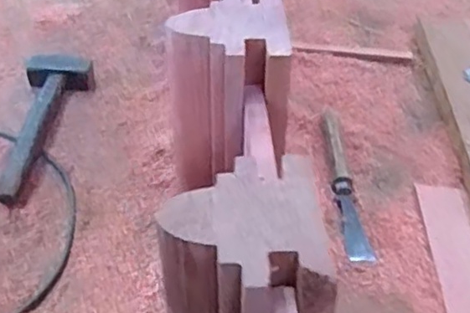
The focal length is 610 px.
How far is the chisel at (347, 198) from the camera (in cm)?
92.2
